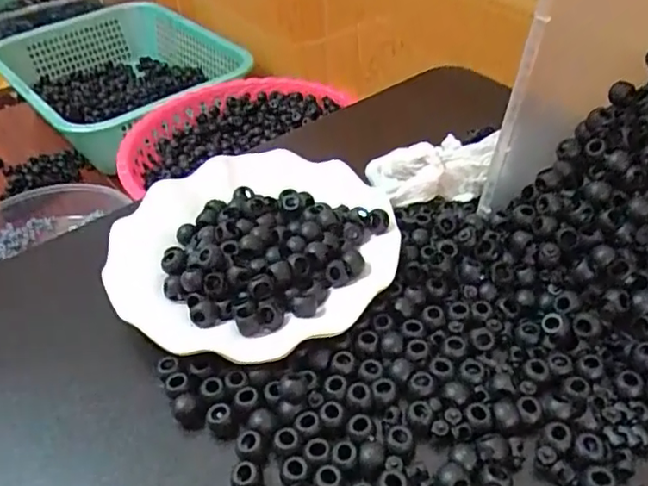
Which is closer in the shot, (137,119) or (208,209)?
(208,209)

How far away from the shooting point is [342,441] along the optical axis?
286 millimetres

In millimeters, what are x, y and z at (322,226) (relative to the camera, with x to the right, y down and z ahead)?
(-1, -11, 374)

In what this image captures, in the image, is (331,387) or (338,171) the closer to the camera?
(331,387)

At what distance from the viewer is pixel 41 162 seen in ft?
2.972

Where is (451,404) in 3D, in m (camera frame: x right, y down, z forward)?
(0.065, 0.082, 0.298)

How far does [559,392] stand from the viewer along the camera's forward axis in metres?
0.298

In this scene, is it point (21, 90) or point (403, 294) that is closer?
point (403, 294)

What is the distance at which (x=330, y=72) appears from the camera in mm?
1051

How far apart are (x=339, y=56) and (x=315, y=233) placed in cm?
69.9

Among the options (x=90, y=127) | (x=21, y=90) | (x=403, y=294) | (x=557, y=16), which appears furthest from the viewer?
(x=21, y=90)

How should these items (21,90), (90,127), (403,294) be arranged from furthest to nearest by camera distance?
(21,90), (90,127), (403,294)

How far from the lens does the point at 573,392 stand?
0.297m

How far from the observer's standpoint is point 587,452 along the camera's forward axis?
27.4cm

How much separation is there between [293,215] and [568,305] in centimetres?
17.7

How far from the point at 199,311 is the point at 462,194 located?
0.668 ft

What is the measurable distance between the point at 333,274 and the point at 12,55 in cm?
96.9

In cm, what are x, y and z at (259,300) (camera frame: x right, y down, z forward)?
(-3.7, 3.3, 33.8)

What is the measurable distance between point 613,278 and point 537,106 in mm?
106

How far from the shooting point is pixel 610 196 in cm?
34.7

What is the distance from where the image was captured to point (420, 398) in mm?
302

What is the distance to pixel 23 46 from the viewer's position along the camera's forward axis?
106.3 cm

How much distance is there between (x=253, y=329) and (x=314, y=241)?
6.8 cm
